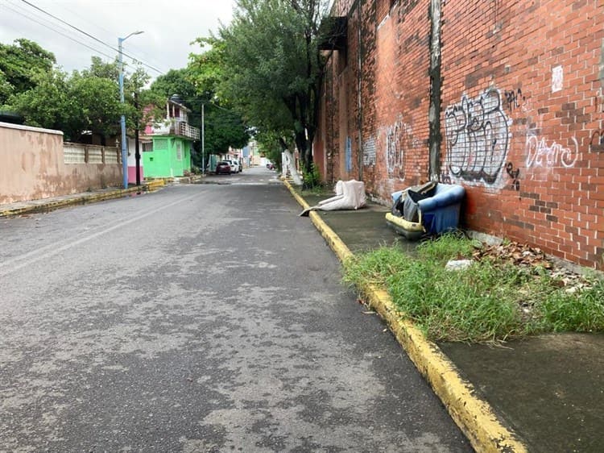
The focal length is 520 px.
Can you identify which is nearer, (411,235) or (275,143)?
(411,235)

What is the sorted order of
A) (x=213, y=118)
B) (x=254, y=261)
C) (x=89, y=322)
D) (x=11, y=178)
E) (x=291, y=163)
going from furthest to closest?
(x=213, y=118), (x=291, y=163), (x=11, y=178), (x=254, y=261), (x=89, y=322)

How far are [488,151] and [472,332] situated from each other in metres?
4.38

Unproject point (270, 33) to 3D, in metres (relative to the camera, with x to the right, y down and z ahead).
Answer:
(-1.18, -7.31, 19.69)

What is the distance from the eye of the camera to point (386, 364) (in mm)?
3828

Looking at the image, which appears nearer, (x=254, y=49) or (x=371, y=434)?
(x=371, y=434)

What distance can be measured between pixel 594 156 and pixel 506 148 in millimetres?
1952

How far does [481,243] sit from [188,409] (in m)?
5.41

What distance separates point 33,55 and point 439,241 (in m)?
35.8

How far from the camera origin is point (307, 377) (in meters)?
3.61

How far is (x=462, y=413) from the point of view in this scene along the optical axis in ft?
9.50

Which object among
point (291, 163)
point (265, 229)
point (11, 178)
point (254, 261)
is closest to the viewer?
point (254, 261)

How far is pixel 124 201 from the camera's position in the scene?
20.4 metres

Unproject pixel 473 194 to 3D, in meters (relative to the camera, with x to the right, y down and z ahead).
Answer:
(2.69, -0.50, 8.12)

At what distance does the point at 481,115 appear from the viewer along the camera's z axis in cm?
784

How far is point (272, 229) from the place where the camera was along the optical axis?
11.3m

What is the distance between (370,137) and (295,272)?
33.8 ft

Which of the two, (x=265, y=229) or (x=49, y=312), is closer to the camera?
(x=49, y=312)

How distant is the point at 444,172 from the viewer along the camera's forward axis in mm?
9492

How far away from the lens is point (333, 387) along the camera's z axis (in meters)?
3.44

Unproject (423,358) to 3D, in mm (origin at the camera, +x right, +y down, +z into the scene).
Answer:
(842, 915, 3609)

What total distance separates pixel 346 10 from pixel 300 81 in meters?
3.50

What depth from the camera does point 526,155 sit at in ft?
21.2
